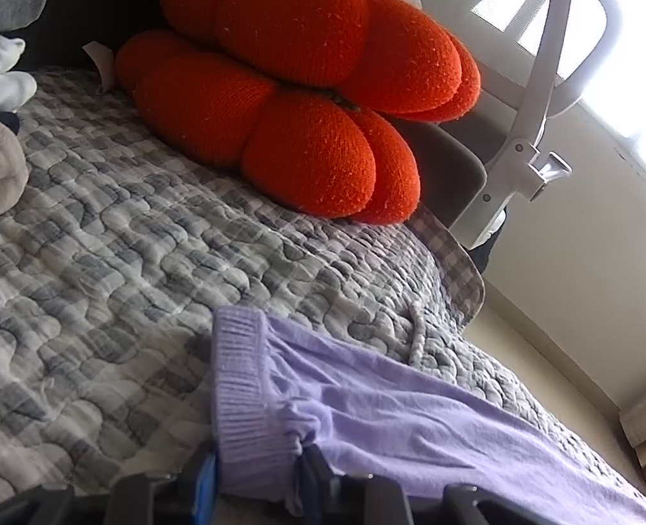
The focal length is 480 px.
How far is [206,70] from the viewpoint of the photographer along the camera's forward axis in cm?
39.4

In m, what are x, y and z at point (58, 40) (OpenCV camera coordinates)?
(-0.257, -0.242, 0.398)

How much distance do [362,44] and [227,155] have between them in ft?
0.514

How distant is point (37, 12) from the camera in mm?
183

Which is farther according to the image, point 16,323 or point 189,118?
point 189,118

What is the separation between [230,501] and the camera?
0.505 ft

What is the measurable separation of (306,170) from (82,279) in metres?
0.237

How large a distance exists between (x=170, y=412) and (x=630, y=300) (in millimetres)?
2474

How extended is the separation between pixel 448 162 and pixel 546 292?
5.757ft

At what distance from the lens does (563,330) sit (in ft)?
7.133

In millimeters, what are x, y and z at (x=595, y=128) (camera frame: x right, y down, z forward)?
(1288, -675, 1919)

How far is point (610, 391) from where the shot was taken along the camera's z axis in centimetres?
215.8

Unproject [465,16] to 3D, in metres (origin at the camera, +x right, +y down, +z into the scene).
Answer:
(0.290, -0.489, 0.819)

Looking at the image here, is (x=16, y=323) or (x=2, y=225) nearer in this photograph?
(x=16, y=323)

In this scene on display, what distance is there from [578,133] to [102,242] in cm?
224.9

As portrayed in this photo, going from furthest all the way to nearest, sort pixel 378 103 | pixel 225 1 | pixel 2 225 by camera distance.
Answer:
1. pixel 378 103
2. pixel 225 1
3. pixel 2 225

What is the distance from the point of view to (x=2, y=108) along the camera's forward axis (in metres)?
0.183

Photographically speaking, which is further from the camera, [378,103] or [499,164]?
[499,164]

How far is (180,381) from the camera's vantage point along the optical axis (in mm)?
196

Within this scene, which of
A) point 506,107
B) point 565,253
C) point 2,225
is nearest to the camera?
point 2,225

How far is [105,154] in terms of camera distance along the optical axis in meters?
0.322

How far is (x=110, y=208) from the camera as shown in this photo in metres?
0.260

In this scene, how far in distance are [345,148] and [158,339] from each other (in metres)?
0.273
